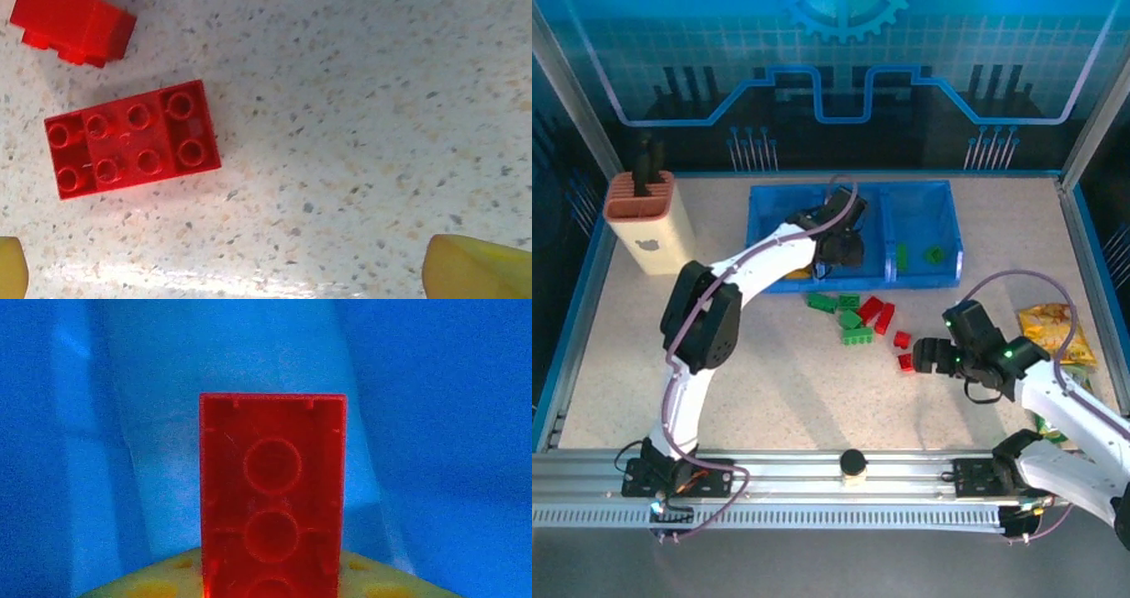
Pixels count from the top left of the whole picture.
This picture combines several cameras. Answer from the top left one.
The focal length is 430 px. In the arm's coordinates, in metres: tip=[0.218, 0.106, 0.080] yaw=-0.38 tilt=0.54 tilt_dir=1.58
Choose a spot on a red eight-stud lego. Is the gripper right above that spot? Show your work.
Red eight-stud lego: pixel (133, 140)
Spot straight below the gripper: (263, 196)
Gap right in the image ≈ -0.043 m
Gap up in the image ≈ 0.023 m
Image right, in the arm's axes = (cos(yaw), sin(yaw)) = (cos(-0.38), sin(-0.38)) = (0.929, -0.371)
Image up, in the arm's axes = (-sin(yaw), cos(yaw)) = (0.371, 0.929)
Move = gap right · image right + gap up · image up = -0.043 · (0.929, -0.371) + 0.023 · (0.371, 0.929) = (-0.031, 0.037) m
Goal = tip + move = (0.218, 0.106) + (-0.031, 0.037) = (0.187, 0.143) m
Distance to move = √((-0.031)² + 0.037²) = 0.048 m
Lined up (within 0.02 m)? 0.048 ≥ 0.02, so no
